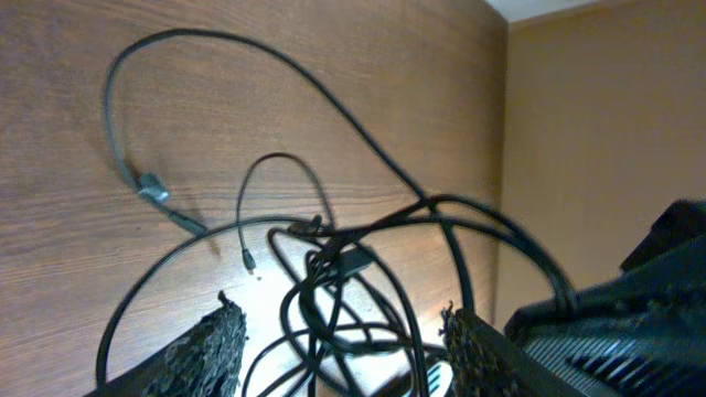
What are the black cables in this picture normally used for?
Cables like these are normally used to carry power or data between devices.
Which is closest to the camera between the spot at pixel (x=248, y=57) and the spot at pixel (x=391, y=256)? Answer in a sentence.
The spot at pixel (x=248, y=57) and the spot at pixel (x=391, y=256) differ in depth, and the closer of them is the spot at pixel (x=248, y=57).
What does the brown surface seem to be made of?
Wood, or a wood-look material
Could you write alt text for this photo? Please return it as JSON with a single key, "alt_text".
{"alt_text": "A tangle of black cables on a brown wood-grain surface, with dark gripper parts at the edge of the view."}
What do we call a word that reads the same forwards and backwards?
A word that reads the same in both directions is called a palindrome.
Give me the depth of the beige wall located at (x=607, y=110). Answer in millimetres. Answer in a sentence.
The range from the camera to the beige wall located at (x=607, y=110) is 795 mm.
